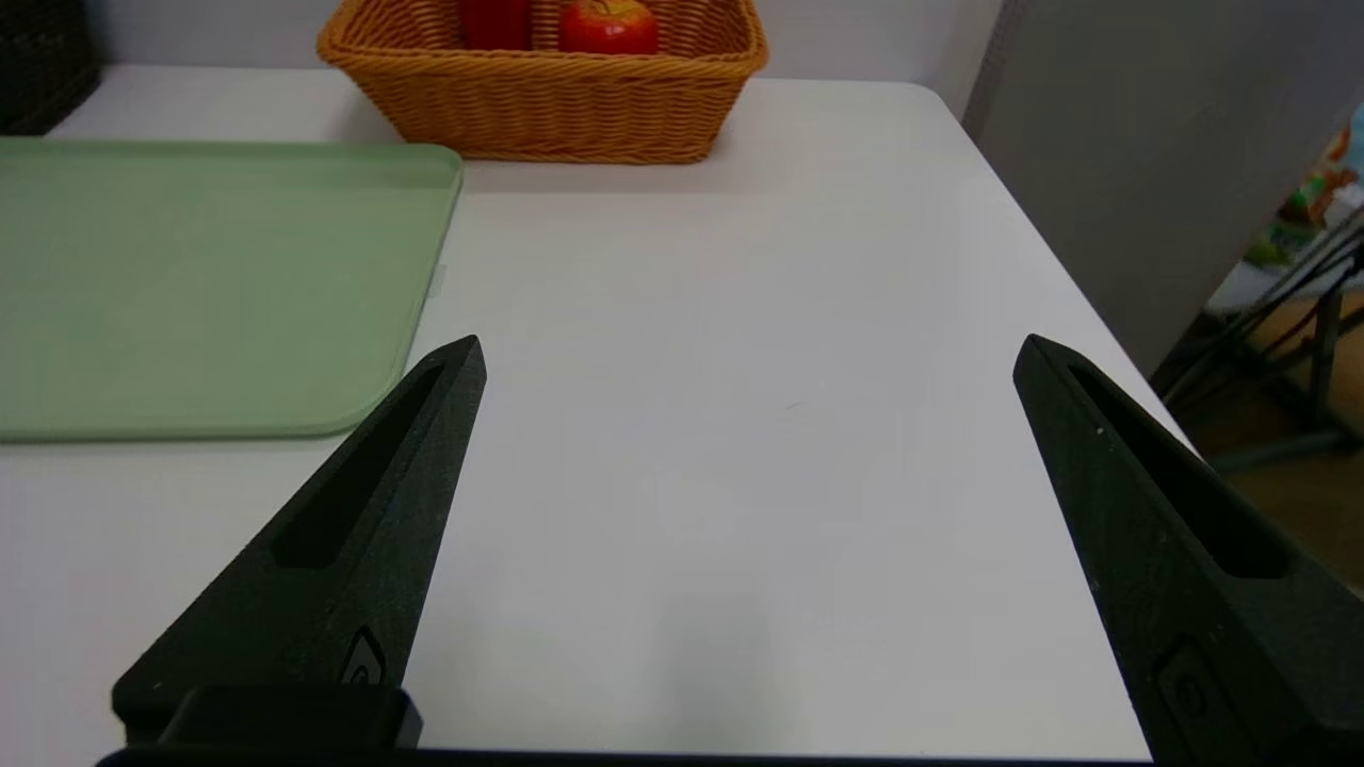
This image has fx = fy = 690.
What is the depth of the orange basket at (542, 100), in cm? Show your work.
Actual size: about 25.2 cm
Edges: (354, 82), (745, 82)
Size in the image = 745 - 354 = 391 px
Depth = focal length * actual size / size in the image = 690 * 25.2 / 391 = 44.5 cm
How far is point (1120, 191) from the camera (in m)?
0.737
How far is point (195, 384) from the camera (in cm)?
33.7
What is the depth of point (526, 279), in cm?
40.8
